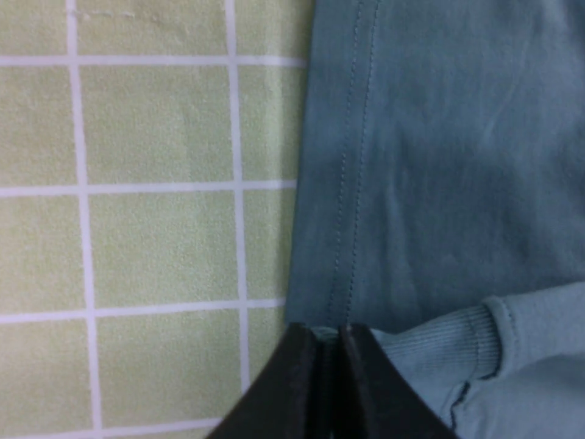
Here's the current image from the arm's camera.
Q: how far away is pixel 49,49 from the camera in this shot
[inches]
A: Approximately 6.9in.
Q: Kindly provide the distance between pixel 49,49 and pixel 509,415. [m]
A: The distance is about 0.191m.
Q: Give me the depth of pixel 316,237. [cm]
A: That's 18.7cm.
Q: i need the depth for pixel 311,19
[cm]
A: 18.4cm.
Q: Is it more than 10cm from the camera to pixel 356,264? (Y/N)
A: Y
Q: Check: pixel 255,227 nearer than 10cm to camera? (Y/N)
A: N
